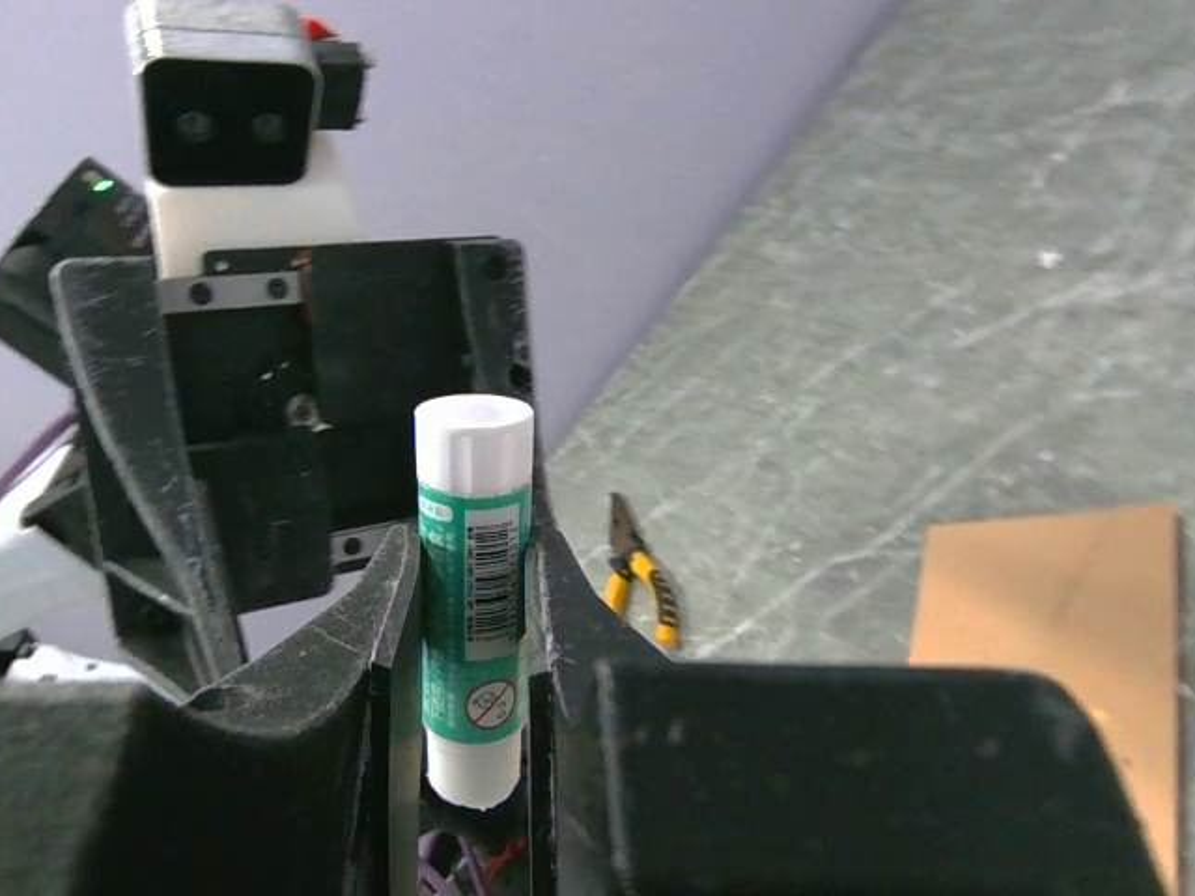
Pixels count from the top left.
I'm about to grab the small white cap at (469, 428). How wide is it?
I'd say 1.9 cm.
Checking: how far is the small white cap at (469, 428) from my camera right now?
The camera is 12.7 cm from the small white cap at (469, 428).
